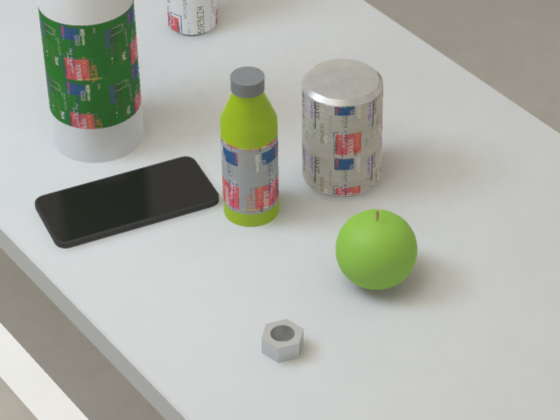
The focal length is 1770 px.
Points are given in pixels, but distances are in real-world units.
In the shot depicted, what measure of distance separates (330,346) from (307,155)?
22.1cm

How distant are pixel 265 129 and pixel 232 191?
0.075 meters

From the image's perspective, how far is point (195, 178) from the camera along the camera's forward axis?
1659mm

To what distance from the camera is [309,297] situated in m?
1.538

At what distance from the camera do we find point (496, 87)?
2853 millimetres

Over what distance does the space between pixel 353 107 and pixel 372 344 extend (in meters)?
0.224

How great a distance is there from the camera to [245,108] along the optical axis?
5.065 ft

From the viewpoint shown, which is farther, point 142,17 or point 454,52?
point 454,52

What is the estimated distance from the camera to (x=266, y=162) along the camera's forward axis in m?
1.575

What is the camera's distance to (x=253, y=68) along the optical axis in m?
1.551

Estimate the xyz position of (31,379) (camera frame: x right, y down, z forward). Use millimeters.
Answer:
(-127, 86, 905)

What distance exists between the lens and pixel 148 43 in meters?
1.855

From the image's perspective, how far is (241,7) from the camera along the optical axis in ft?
6.260

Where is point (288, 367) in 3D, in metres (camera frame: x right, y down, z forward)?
(0.007, 0.131, 1.469)

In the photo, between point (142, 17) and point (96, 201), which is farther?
point (142, 17)

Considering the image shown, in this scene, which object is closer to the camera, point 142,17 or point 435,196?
point 435,196

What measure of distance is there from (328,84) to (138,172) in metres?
0.205
